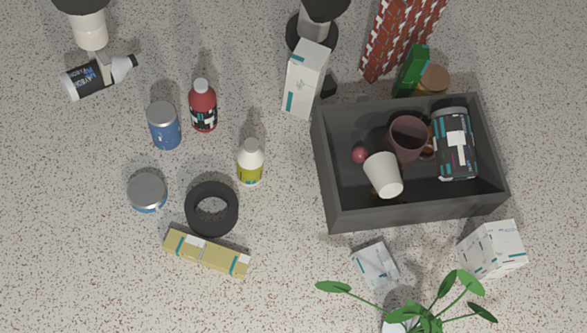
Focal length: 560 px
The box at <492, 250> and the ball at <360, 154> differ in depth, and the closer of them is the box.
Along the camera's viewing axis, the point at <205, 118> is 125 centimeters out.
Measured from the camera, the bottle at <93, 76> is 121 centimeters away.
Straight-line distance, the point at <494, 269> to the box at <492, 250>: 4 centimeters.
